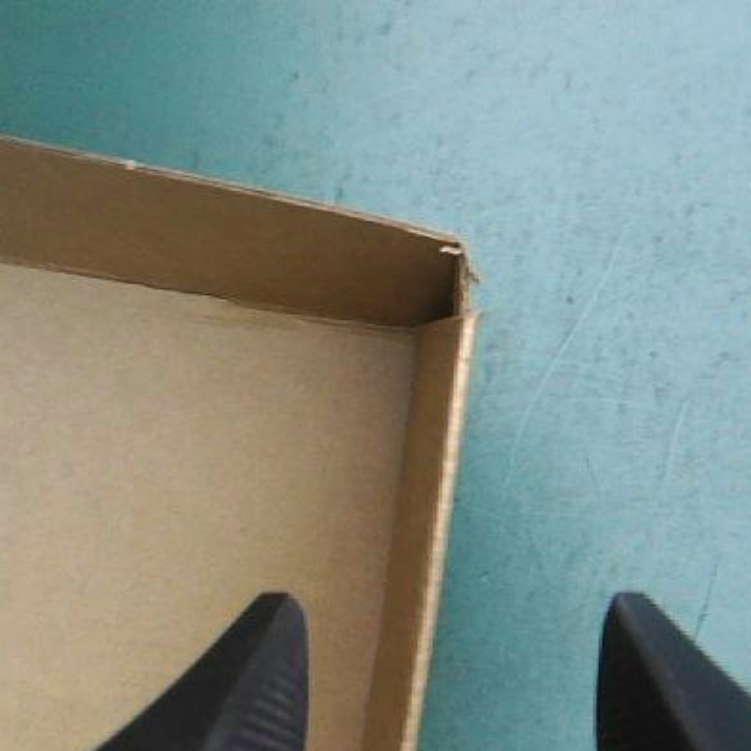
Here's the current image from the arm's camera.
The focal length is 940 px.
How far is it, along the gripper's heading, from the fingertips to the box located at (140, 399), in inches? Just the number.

6.8

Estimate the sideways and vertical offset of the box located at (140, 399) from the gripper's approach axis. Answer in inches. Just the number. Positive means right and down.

[-3.7, 1.1]

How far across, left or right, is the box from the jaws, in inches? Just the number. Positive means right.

-3.7

